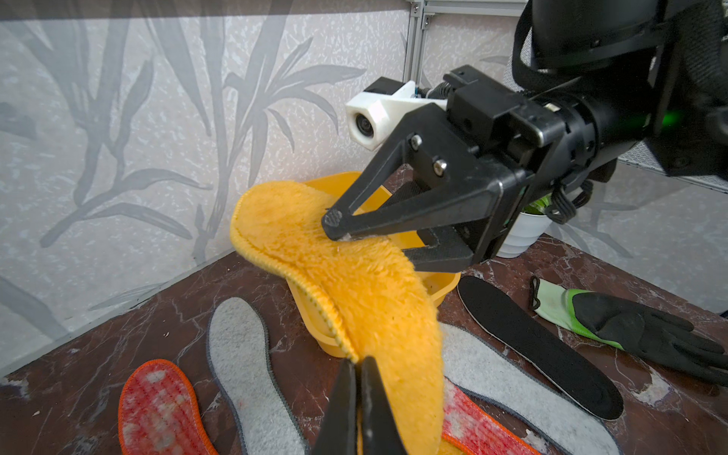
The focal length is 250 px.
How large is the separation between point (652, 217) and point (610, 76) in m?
0.519

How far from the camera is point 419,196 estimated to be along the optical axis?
0.119 m

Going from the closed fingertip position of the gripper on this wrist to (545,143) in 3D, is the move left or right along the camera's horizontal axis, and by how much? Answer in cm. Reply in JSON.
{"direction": "right", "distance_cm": 7.3}

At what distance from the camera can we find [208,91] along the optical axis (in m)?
0.397

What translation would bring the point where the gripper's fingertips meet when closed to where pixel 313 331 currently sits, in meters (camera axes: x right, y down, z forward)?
(-0.061, 0.071, 0.216)

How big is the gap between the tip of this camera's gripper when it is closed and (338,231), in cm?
5.8

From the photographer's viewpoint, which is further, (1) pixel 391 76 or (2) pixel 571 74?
(1) pixel 391 76

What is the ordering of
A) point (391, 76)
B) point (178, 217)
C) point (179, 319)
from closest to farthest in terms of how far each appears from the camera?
point (179, 319) → point (178, 217) → point (391, 76)

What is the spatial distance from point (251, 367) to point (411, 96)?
1.178ft

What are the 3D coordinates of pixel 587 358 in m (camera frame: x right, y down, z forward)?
(0.322, 0.179, 0.366)

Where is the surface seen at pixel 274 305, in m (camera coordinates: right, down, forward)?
(-0.145, 0.122, 0.419)

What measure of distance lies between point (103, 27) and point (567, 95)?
46.9cm

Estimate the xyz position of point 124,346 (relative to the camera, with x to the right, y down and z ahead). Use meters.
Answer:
(-0.342, 0.162, 0.365)

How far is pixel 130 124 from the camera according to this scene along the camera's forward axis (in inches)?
13.73

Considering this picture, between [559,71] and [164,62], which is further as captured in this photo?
[164,62]

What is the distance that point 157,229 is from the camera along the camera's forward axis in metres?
0.426

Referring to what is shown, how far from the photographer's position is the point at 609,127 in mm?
136

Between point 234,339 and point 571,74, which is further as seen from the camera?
point 234,339

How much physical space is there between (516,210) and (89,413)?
49.8 centimetres

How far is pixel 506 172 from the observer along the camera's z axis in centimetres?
11.3

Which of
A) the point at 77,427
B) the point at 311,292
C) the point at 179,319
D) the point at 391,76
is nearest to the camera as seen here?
the point at 311,292

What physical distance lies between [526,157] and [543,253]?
1.657ft

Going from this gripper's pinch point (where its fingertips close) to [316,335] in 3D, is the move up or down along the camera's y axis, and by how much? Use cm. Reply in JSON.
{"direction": "down", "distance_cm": 7.3}

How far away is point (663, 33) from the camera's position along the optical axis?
0.391 ft

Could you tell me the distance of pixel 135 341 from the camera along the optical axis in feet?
1.219

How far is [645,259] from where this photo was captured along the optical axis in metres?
0.501
